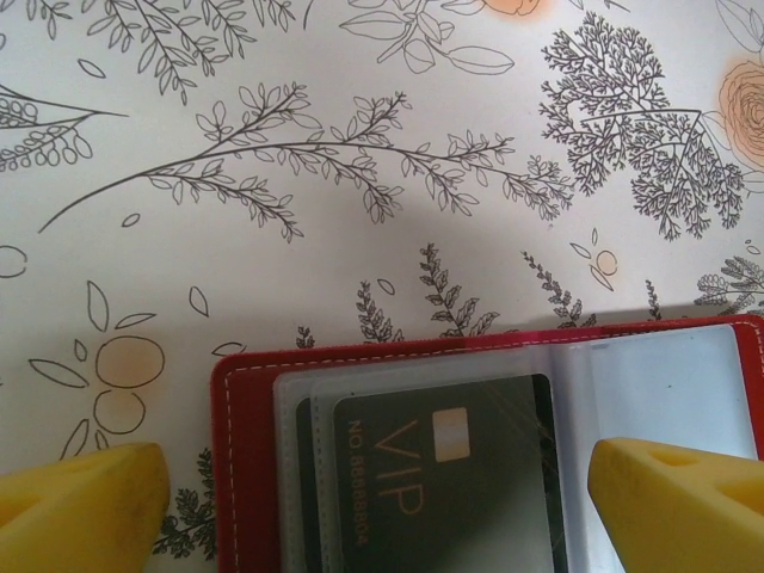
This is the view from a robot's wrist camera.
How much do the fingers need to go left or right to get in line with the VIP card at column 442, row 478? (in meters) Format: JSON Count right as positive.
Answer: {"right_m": 0.010}
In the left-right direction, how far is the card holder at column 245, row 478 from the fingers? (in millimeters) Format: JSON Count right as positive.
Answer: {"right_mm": -29}
